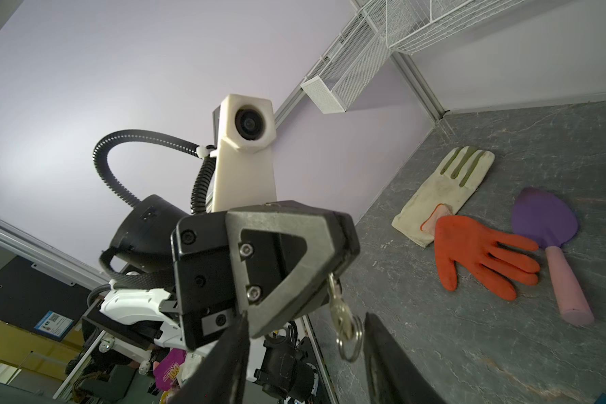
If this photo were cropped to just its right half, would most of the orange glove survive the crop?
Yes.
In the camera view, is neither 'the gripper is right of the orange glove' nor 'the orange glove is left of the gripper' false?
No.
